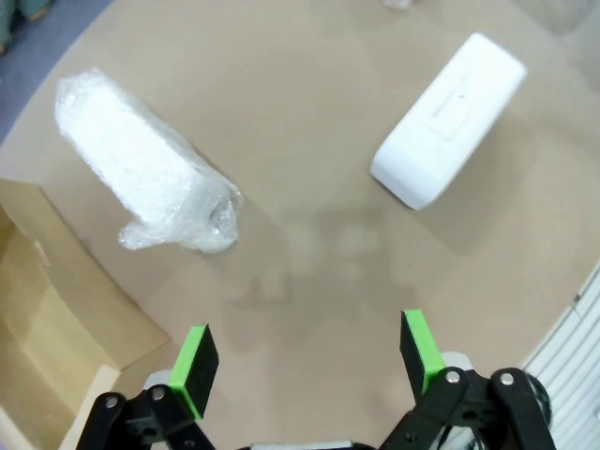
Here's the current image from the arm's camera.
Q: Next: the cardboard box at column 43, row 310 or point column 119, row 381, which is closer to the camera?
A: point column 119, row 381
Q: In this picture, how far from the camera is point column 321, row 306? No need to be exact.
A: 0.27 m
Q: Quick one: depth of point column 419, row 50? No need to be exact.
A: 0.27 m
